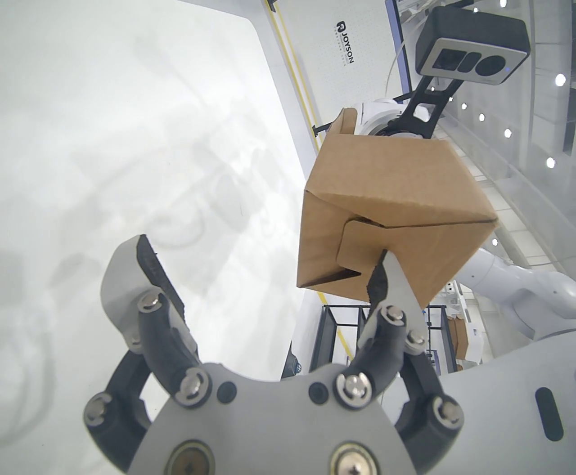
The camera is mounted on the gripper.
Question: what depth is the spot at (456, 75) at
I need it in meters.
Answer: The camera is 0.145 meters from the spot at (456, 75).

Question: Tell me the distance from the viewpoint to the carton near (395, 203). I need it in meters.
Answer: Maybe 0.094 meters.

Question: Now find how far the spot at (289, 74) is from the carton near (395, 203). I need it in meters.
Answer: Roughly 2.939 meters.

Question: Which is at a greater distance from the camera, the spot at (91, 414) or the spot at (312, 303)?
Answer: the spot at (312, 303)

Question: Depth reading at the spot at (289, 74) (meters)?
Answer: 2.367 meters from the camera.

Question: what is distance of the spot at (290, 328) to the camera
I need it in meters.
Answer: Its depth is about 0.470 meters.

